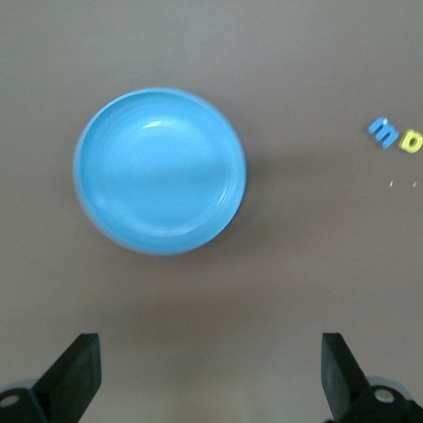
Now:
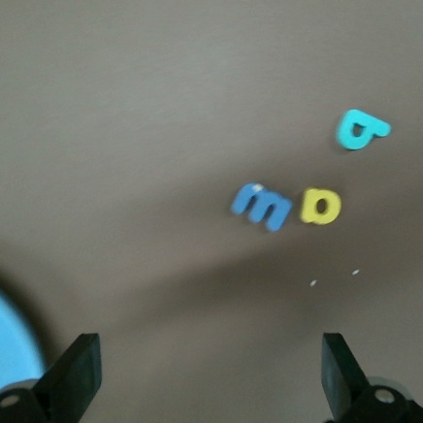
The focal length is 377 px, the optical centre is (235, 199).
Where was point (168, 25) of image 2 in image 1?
[371, 17]
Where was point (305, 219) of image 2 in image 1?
[401, 147]
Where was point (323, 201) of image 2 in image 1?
[414, 139]
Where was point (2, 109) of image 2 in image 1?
[265, 34]
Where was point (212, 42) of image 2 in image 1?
[390, 34]
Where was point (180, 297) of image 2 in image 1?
[321, 171]
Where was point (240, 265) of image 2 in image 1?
[359, 162]
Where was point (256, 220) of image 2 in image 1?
[378, 140]
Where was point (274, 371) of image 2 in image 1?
[354, 228]
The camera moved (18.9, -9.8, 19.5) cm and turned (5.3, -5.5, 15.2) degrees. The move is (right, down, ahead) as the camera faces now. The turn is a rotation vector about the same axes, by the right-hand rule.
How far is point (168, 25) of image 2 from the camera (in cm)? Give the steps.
Match in image 1: (371, 17)
Lens distortion: small
Corrected for the turn = (371, 17) rotated by (-5.3, 5.5, -15.2) degrees = (358, 20)
Disparity in x = 358 − 168 = 190 px
Pixels from centre = 358 − 235 = 123 px
Depth = (focal length × move right − pixels from centre × move ahead) / disparity = (377 × 18.9 − 123 × 19.5) / 190 = (7125.3 − 2398.5) / 190 = 4726.8 / 190 = 24.9 cm
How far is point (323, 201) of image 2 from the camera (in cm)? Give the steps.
Match in image 1: (414, 139)
Lens distortion: small
Corrected for the turn = (414, 139) rotated by (-5.3, 5.5, -15.2) degrees = (438, 121)
Disparity in x = 438 − 323 = 115 px
Pixels from centre = 438 − 235 = 203 px
Depth = (focal length × move right − pixels from centre × move ahead) / disparity = (377 × 18.9 − 203 × 19.5) / 115 = (7125.3 − 3958.5) / 115 = 3166.8 / 115 = 27.5 cm
